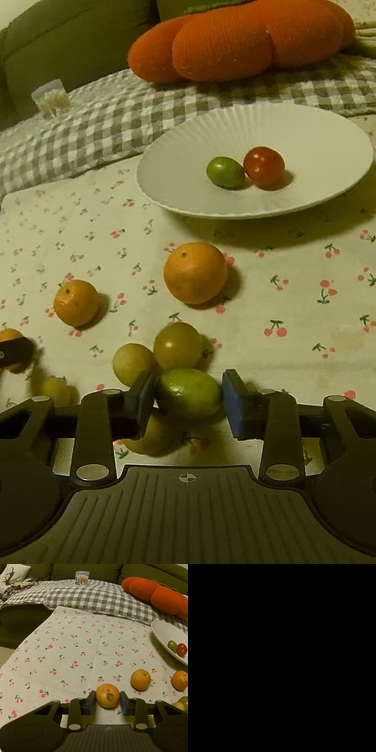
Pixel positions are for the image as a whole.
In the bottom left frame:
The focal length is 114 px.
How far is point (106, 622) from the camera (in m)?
0.327
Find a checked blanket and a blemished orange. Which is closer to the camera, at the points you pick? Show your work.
Checked blanket: pixel (86, 597), depth ≈ 33.8 cm
Blemished orange: pixel (103, 694), depth ≈ 14.1 cm
Compare the depths: 14.1 < 33.8
Closer: blemished orange
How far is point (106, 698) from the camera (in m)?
0.138
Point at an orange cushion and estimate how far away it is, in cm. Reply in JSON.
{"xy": [158, 596], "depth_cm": 31.6}
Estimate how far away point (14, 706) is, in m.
0.123
